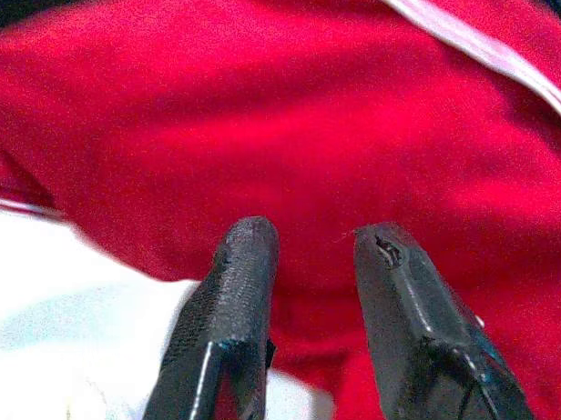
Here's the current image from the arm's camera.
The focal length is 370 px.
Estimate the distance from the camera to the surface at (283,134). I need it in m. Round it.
0.16
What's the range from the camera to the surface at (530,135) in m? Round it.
0.16
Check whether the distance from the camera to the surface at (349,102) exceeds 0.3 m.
nope
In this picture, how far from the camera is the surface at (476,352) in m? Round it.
0.06
